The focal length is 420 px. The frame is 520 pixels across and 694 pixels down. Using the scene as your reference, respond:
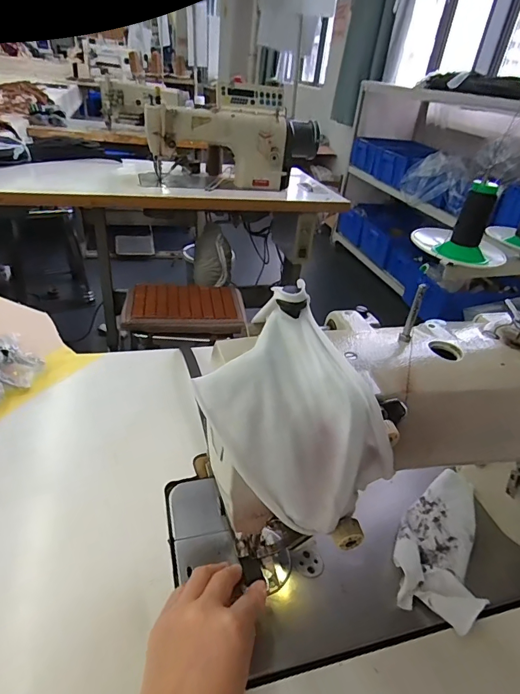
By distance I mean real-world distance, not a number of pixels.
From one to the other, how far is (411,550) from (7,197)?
126.1cm

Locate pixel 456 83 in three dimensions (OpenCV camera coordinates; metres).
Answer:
(0.914, -1.226, 1.946)

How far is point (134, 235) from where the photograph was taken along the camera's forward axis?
2722mm

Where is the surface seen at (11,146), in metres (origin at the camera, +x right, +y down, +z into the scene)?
(-0.803, -0.650, 1.351)

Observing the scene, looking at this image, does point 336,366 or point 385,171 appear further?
point 385,171

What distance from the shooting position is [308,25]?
149.1cm

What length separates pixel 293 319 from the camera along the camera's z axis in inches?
9.48

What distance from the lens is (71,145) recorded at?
58.25 inches

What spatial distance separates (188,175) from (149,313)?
0.65 metres

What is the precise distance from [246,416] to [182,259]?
2.04 metres

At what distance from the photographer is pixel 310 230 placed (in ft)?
4.84

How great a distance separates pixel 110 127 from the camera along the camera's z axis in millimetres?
2339

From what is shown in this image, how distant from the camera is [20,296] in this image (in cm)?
197.4

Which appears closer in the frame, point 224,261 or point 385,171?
point 224,261

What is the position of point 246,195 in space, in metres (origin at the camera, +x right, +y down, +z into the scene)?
(-0.046, -0.500, 1.373)

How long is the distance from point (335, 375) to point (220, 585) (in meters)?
0.20

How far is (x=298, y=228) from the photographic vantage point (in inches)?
58.10

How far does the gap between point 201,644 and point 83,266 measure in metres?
2.04

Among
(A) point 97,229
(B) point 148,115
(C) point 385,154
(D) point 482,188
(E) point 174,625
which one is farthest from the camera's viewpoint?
(C) point 385,154

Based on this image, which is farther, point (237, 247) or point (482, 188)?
point (237, 247)

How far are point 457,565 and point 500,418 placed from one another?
17.8 cm

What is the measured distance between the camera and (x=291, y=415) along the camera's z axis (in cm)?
22.5

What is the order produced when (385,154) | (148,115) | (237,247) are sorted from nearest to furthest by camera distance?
1. (148,115)
2. (237,247)
3. (385,154)
